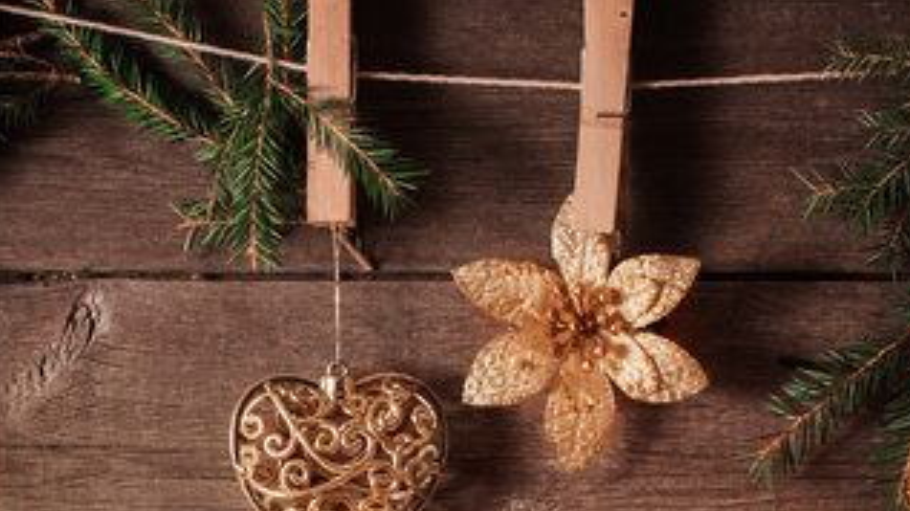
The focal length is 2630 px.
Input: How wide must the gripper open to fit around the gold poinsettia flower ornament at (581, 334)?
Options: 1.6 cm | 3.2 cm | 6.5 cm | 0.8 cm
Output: 6.5 cm
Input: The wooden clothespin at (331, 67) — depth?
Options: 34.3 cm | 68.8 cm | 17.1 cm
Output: 68.8 cm
